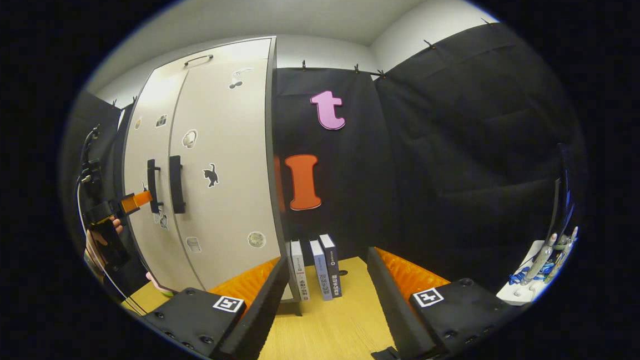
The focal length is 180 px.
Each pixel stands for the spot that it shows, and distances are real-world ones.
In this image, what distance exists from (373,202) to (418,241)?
403 mm

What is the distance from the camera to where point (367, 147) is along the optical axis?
3.112 ft

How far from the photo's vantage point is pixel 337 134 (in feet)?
2.992

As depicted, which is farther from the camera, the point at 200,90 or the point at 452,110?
the point at 452,110

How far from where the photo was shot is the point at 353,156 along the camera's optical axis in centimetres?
92.9

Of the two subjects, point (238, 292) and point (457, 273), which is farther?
point (457, 273)

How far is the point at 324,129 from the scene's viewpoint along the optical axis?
2.936 ft

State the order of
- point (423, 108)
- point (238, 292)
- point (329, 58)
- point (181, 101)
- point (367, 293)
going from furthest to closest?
point (329, 58), point (423, 108), point (367, 293), point (181, 101), point (238, 292)

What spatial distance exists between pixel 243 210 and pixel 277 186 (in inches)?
3.94

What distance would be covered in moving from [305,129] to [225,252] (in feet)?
2.388

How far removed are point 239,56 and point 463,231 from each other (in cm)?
123.0

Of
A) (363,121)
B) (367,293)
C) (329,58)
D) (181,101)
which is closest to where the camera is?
(181,101)

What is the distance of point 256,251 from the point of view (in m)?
0.364

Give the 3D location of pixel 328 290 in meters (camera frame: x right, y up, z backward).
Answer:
(0.033, -0.489, -0.565)

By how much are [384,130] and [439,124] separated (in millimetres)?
337

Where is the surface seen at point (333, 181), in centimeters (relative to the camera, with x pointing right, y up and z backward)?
(6.9, -0.7, -90.9)

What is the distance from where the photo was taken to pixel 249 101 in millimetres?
375

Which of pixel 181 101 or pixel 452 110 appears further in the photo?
pixel 452 110

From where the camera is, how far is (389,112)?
981 millimetres

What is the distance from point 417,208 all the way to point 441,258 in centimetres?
37.4

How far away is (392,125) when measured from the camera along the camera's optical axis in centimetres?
97.6

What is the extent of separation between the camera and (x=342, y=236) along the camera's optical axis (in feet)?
3.048

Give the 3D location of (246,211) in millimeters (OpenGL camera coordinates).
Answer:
(-164, -78, -365)
